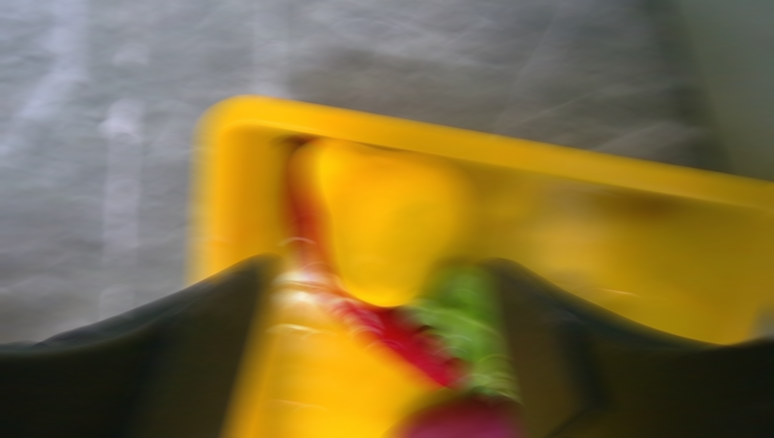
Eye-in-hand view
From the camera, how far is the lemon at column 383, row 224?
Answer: 16.6 cm
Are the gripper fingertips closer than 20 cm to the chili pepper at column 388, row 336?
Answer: yes
